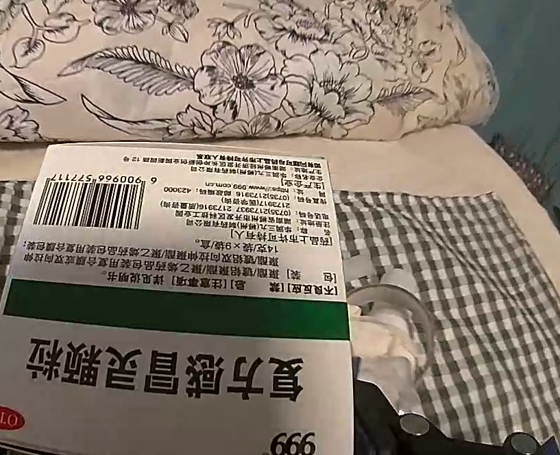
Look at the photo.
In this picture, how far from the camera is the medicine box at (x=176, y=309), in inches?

3.1 in

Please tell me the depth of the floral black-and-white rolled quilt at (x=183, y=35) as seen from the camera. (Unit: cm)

40.4 cm

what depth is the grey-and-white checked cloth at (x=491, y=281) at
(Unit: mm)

393 mm

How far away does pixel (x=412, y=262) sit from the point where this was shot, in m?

0.385 m

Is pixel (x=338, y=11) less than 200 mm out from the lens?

No

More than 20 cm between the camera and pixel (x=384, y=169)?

Yes

